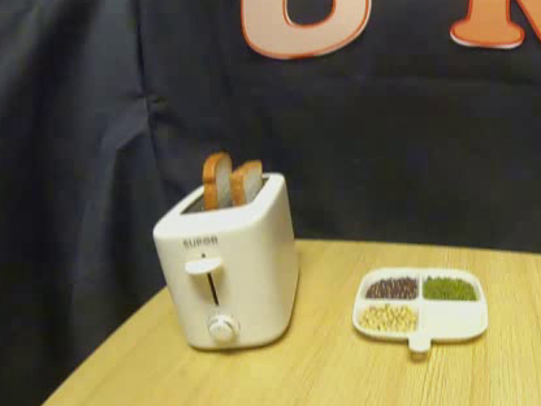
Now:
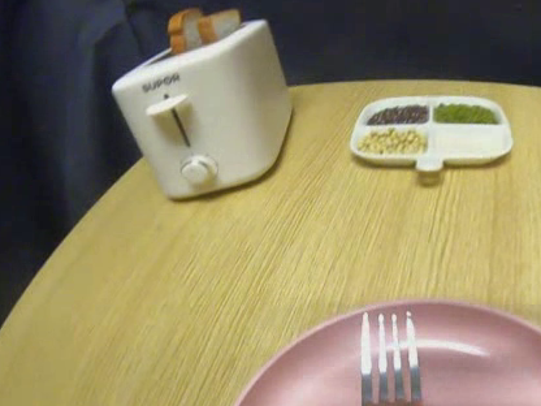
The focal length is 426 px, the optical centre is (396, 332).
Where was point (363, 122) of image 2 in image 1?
[362, 294]
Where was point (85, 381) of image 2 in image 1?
out of view
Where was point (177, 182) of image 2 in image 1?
[202, 336]
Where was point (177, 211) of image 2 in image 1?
[198, 359]
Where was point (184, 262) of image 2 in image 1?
out of view
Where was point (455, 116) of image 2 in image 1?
[441, 291]
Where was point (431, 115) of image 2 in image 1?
[420, 289]
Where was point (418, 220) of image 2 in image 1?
[409, 393]
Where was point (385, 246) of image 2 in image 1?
out of view
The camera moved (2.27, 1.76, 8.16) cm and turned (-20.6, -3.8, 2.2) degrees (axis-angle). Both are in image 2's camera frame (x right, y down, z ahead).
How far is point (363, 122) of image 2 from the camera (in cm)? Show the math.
In image 1: (362, 294)
Lens distortion: too large to triangulate
Depth ≈ 43.1 cm
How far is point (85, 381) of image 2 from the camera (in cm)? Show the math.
In image 1: out of view, so can't triangulate
Depth ≈ 26.7 cm
